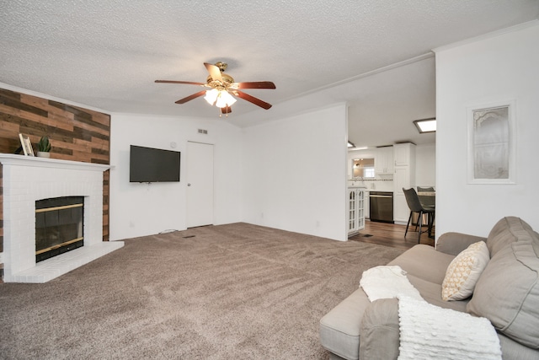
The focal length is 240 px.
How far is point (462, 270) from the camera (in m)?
1.40
